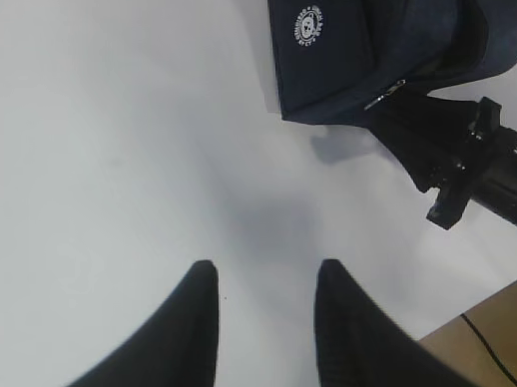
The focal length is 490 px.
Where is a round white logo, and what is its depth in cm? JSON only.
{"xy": [308, 23], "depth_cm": 38.6}
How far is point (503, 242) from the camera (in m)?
0.523
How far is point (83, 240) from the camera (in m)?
0.409
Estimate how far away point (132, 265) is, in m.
0.416
